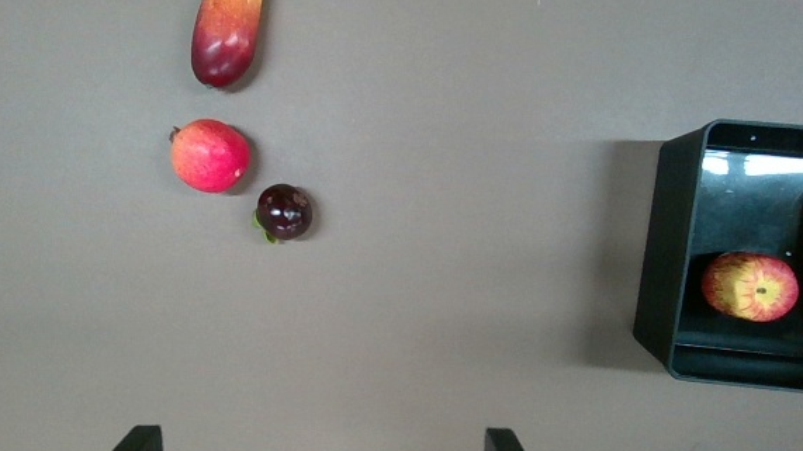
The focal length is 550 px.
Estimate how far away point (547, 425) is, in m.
0.625
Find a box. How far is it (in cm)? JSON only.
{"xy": [729, 177], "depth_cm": 58.1}
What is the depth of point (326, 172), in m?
0.613
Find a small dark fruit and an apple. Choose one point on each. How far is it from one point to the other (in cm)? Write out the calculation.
Small dark fruit: at (283, 215), depth ≈ 57.6 cm
Apple: at (754, 287), depth ≈ 53.0 cm
Difference in the image plane ≈ 47.3 cm
Depth difference = 57.6 - 53.0 = 4.6 cm
Distance = √(difference in the image plane² + depth difference²) = √(47.3² + 4.6²) = 47.5 cm
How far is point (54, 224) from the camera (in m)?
0.644
